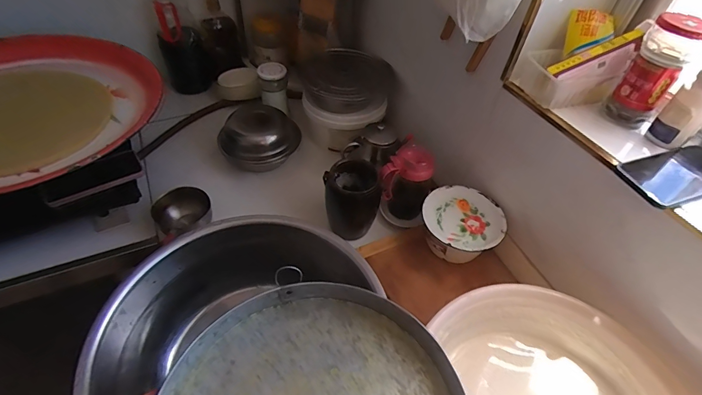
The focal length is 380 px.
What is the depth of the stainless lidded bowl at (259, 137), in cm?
87.6
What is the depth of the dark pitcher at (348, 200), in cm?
75.3
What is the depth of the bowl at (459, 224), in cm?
71.2
